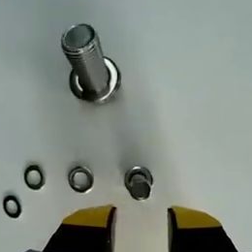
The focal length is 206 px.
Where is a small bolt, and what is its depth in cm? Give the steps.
Position in the image: (139, 182)
Edges: (124, 183), (152, 183)
Size in pixels = 152 − 124 = 28 px
Physical size ≈ 1.9 cm
Distance = focal length × physical size ÷ size in pixels = 206 × 1.9 ÷ 28 = 14.0 cm
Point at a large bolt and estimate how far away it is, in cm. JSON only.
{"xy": [89, 66], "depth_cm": 10.4}
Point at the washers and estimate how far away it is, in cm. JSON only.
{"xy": [81, 177], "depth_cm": 13.9}
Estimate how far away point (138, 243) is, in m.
0.13
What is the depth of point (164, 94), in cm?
15.4
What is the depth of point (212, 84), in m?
0.16
